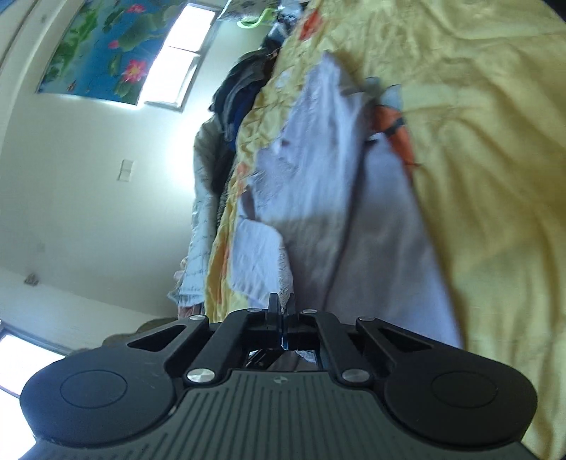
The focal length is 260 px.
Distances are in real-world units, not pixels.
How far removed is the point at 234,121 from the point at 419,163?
0.698 metres

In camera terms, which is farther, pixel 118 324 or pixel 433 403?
pixel 118 324

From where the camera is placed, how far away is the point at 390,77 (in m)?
0.183

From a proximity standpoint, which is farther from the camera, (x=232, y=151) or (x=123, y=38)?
(x=123, y=38)

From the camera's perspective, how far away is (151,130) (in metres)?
1.819

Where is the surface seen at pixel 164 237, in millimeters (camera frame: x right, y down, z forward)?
(-945, 1, 2032)

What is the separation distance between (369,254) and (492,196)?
9.8 centimetres

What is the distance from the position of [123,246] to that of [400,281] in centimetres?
224.2

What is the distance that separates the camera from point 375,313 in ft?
0.531

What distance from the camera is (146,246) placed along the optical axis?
1996 mm

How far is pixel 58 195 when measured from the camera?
1618 mm

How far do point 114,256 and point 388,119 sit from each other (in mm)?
2286

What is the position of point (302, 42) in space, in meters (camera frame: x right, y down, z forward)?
(0.048, -0.396, 0.429)

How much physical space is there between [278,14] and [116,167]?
176.8 centimetres

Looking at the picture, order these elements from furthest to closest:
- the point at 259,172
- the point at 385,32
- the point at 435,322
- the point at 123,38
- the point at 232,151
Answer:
the point at 123,38 > the point at 232,151 > the point at 259,172 > the point at 385,32 > the point at 435,322

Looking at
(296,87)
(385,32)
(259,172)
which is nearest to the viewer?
(385,32)

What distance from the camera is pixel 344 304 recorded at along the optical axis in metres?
0.194

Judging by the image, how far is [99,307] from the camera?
6.098 feet

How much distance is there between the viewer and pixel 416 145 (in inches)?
6.07

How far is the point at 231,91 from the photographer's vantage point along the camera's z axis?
0.662 meters

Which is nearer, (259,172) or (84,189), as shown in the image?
(259,172)

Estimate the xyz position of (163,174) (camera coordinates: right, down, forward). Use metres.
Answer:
(-0.931, -0.507, 1.930)

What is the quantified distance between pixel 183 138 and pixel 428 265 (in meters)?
2.150
